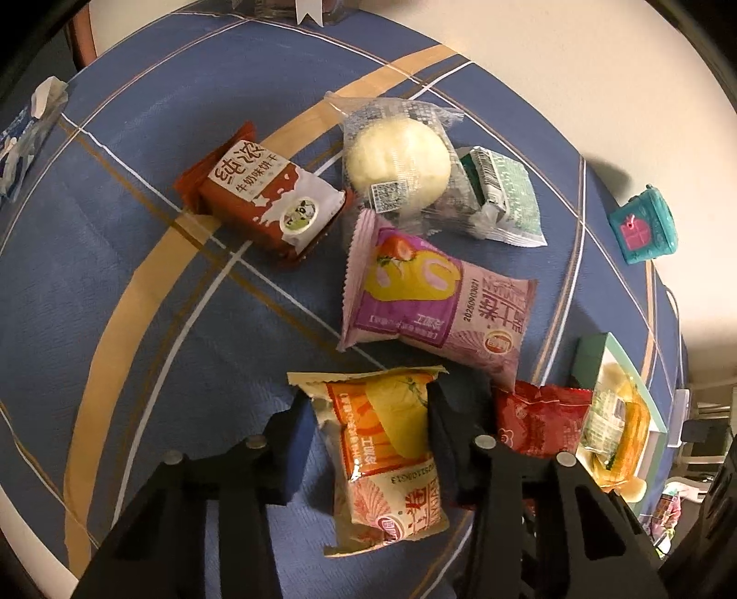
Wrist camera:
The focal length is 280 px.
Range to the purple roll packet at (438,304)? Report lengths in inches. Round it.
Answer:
4 inches.
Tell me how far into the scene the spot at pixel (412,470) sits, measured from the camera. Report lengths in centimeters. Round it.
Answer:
10 centimeters.
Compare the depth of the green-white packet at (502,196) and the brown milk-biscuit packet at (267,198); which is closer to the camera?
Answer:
The brown milk-biscuit packet.
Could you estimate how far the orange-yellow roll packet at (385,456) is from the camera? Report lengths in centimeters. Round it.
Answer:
10 centimeters.
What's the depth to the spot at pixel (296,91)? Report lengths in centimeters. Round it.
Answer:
15 centimeters.
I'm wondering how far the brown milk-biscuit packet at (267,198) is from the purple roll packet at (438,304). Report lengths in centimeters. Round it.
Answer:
9 centimeters.
